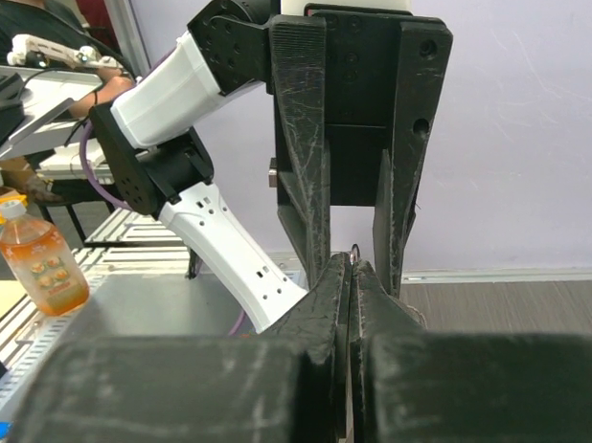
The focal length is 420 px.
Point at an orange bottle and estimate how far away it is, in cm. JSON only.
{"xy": [45, 261], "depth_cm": 64.3}
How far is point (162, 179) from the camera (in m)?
0.447
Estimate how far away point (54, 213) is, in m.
1.629
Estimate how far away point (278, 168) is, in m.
0.212
